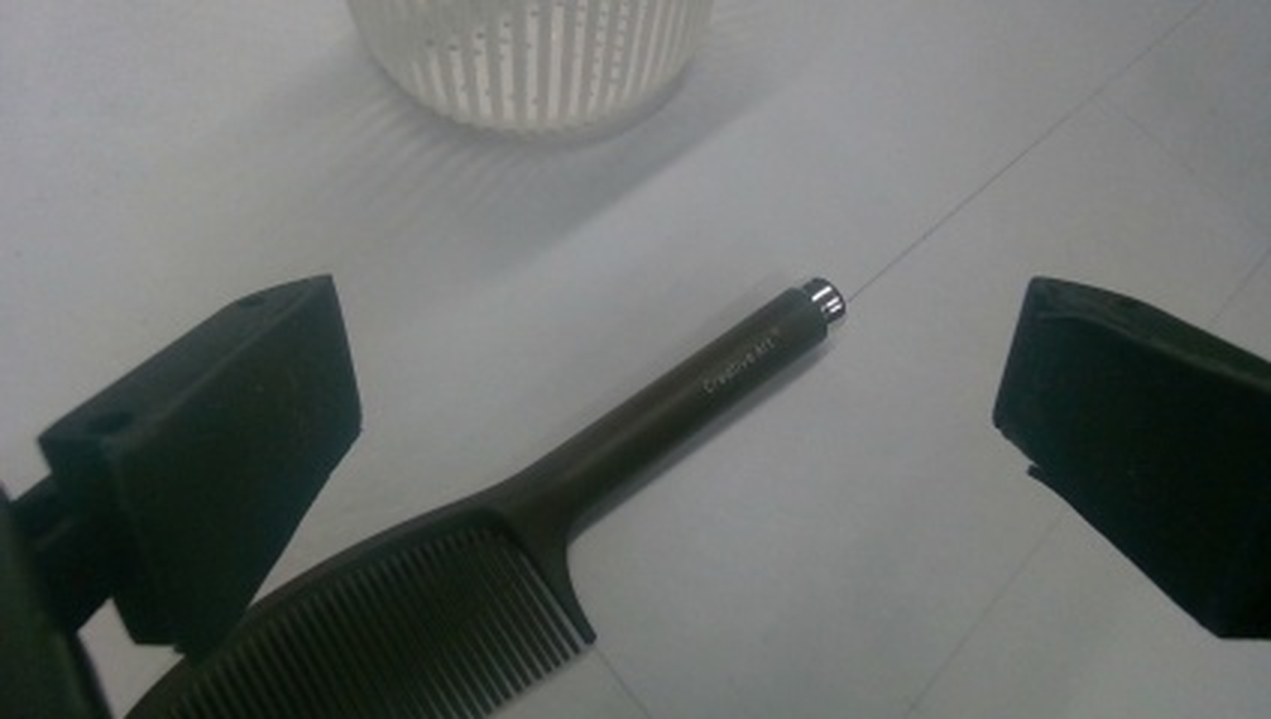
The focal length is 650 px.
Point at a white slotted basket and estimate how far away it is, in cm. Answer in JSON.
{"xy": [526, 67], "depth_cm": 18.6}
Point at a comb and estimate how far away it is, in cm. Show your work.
Pixel: (418, 630)
Endpoints: (478, 492), (574, 655)
Span in pixels = sqrt((574 - 478)**2 + (655 - 492)**2) = 189 px
Real span ~ 4.6 cm
Depth = focal length * real span / span in pixels = 650 * 4.6 / 189 = 15.8 cm
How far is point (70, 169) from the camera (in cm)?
19.1
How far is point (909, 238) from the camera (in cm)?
23.0
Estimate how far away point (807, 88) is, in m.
0.25
